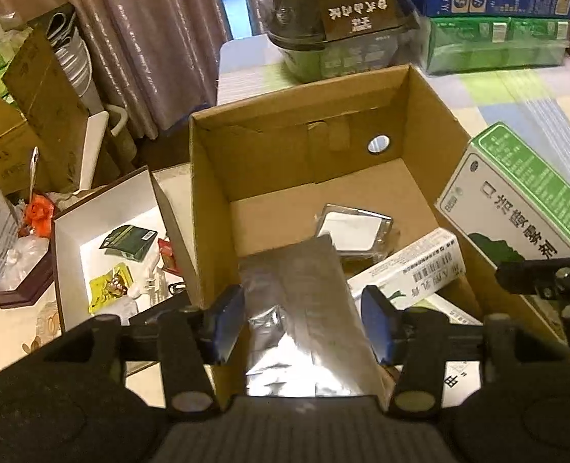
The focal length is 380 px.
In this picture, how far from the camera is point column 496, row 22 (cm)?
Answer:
41.6 cm
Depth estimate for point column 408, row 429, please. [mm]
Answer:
55 mm
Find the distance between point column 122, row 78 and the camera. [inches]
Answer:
54.0 in
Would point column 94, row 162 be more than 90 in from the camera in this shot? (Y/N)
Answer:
N
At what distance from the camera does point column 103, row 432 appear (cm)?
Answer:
5.1 cm
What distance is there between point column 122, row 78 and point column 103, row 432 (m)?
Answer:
1.609 m
